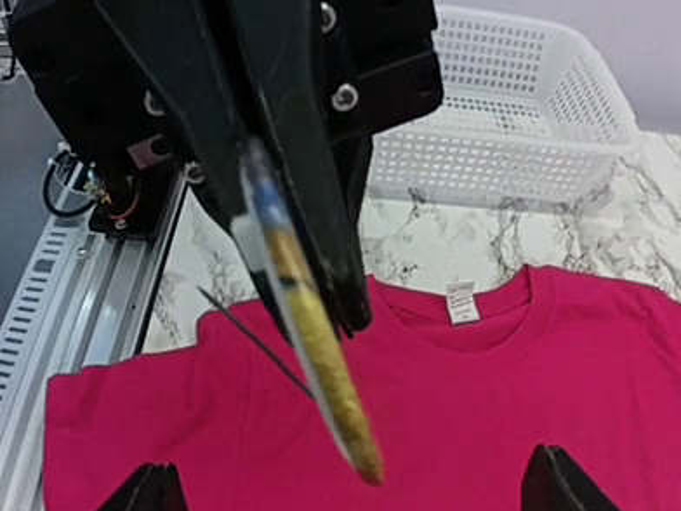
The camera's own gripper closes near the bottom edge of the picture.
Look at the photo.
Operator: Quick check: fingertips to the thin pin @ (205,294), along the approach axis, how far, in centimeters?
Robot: Roughly 34.6 cm.
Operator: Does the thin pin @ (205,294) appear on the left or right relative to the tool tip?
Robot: Left.
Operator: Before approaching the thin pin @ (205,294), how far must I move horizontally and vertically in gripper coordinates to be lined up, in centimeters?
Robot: 10.7 cm to the left / 20.7 cm down.
